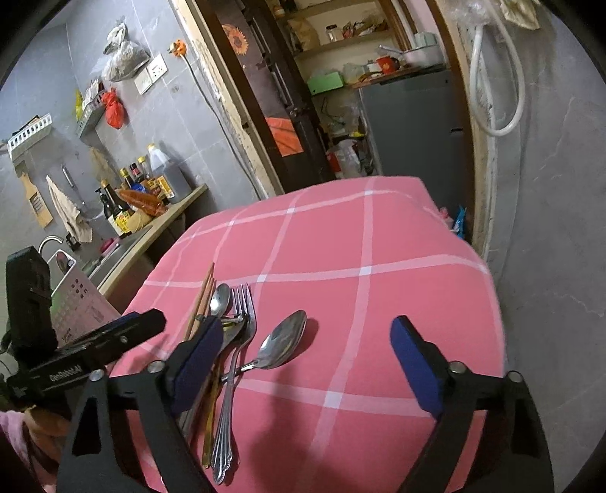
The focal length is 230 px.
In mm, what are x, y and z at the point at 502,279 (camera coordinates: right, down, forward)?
(796, 96, 678)

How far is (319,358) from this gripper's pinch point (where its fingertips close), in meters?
0.032

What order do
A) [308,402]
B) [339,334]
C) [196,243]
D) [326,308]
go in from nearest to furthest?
[308,402] < [339,334] < [326,308] < [196,243]

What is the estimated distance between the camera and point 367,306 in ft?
0.512

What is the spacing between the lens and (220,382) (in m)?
0.155

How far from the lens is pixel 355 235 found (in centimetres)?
21.2

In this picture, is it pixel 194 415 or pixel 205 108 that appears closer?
pixel 194 415

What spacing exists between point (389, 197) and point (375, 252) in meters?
0.076

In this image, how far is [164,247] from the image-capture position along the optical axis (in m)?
0.811

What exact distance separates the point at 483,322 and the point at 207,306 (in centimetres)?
25.6

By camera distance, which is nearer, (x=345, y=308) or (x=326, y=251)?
(x=345, y=308)

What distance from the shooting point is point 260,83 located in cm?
115.8

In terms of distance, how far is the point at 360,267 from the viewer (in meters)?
0.185

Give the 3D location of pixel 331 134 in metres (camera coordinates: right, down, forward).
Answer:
(0.218, -0.980, 1.712)

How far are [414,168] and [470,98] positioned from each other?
499 mm

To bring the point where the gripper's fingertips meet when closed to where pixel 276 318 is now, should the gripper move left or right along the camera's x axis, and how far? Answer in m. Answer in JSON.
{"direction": "left", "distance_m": 0.024}

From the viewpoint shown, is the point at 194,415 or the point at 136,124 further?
the point at 136,124

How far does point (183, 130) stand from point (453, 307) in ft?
2.855

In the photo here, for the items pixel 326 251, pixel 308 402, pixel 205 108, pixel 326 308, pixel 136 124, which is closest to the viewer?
pixel 308 402

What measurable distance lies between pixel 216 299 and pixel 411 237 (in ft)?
0.661

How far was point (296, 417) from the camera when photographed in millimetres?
108

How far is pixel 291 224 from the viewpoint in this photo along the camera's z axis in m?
0.272

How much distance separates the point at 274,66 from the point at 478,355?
1553mm

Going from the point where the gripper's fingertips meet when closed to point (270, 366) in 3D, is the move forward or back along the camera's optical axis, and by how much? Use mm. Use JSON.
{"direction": "forward", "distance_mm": 19}

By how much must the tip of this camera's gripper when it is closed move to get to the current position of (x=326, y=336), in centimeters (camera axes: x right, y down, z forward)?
(1.4, 1.8, 2.2)

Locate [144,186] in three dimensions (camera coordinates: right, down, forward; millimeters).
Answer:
(-673, -291, 779)

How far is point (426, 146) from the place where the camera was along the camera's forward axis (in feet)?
2.690
